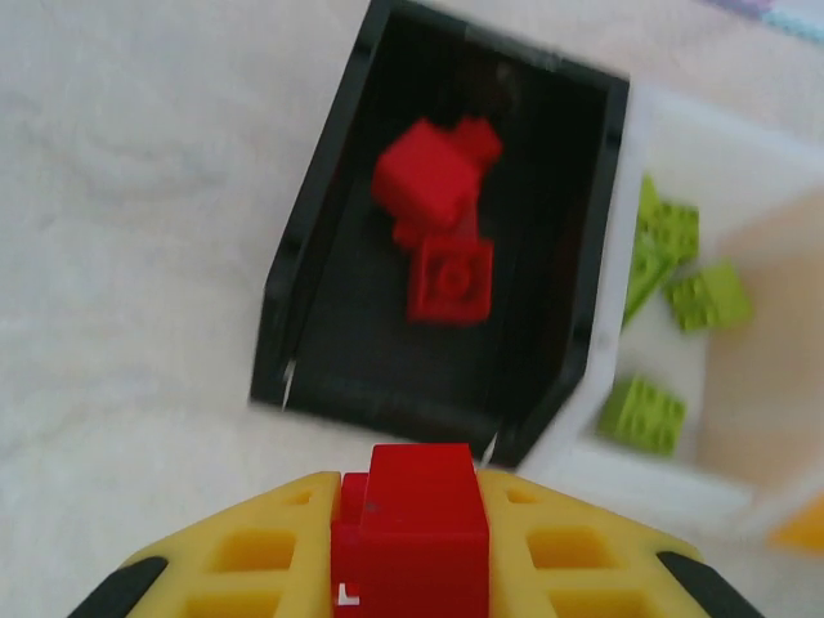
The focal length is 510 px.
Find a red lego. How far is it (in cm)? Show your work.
Pixel: (451, 280)
Endpoints: (447, 322), (454, 238)
Apparent size = √((454 − 447)² + (322 − 238)²) = 84 px
Physical size ≈ 3.8 cm
Depth = focal length × physical size / apparent size = 510 × 3.8 / 84 = 23.1 cm
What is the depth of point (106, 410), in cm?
22.8
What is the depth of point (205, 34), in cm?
28.0
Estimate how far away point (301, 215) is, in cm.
18.3
